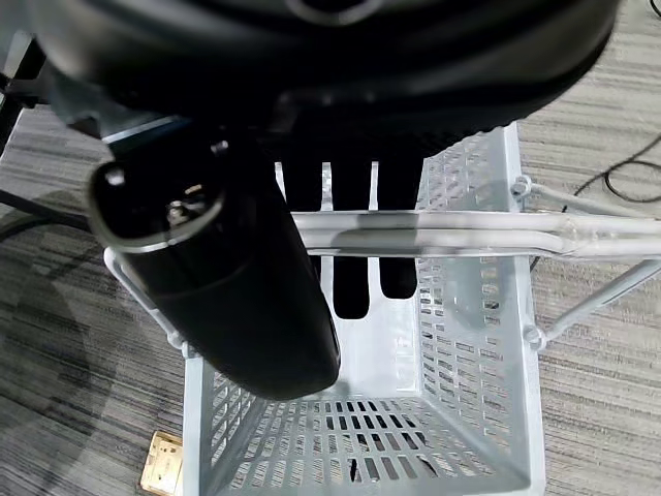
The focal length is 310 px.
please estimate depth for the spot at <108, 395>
68.5 cm.

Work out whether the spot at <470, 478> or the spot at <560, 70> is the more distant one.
The spot at <470, 478>.

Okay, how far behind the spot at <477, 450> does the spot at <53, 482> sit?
38.8 cm.

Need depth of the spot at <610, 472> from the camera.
48.9 cm.

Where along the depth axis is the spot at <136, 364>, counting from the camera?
69.1 cm.

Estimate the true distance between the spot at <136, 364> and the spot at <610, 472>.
91.2 cm.

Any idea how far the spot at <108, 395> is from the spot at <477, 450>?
75.3 cm.

